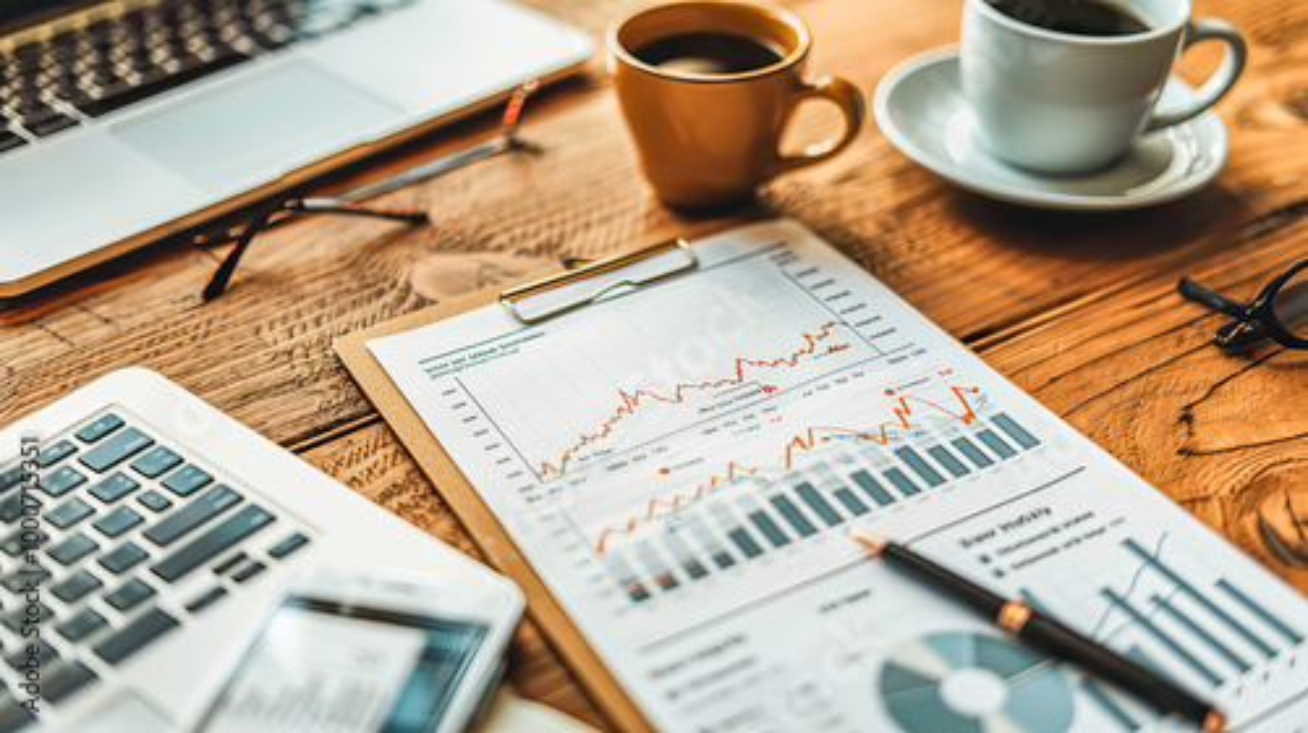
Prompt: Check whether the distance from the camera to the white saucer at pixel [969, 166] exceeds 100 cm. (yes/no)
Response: No.

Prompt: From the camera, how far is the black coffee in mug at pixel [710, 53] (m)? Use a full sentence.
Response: The black coffee in mug at pixel [710, 53] has a depth from the camera of 0.791 m.

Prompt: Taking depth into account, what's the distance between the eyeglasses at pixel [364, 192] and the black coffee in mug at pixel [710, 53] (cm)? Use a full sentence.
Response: Between the eyeglasses at pixel [364, 192] and the black coffee in mug at pixel [710, 53], the distance is 17.1 cm.

